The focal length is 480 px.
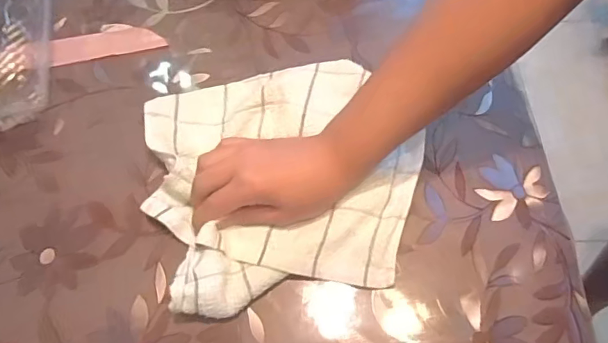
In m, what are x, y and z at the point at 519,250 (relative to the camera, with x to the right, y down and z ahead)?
(0.212, 0.077, 0.455)

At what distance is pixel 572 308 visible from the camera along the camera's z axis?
0.43m

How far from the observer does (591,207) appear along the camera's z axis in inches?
53.18

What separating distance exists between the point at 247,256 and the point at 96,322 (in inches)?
5.77

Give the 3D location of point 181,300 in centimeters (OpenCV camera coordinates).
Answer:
(-10.6, 11.2, 41.6)

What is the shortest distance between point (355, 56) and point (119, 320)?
388 millimetres

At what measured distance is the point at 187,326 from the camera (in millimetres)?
436

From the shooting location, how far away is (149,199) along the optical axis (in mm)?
483

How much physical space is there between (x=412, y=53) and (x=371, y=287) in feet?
0.69

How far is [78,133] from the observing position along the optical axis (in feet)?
1.78

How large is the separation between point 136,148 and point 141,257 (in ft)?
0.41

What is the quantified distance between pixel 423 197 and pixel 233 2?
1.142 ft

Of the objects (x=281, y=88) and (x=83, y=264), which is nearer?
(x=83, y=264)

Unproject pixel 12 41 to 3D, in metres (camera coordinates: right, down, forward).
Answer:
(-0.340, -0.151, 0.590)

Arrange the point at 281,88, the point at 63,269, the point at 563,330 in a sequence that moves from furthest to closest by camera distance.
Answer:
the point at 281,88 > the point at 63,269 > the point at 563,330

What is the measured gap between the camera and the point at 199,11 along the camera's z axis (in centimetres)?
61.9

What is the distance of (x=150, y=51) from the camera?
0.59m

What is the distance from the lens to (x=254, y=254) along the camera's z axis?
1.494ft

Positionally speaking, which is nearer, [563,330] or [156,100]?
[563,330]

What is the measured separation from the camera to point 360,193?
46.4cm

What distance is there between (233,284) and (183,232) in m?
0.07

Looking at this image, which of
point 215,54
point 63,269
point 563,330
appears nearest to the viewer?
point 563,330

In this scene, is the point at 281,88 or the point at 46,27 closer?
the point at 281,88
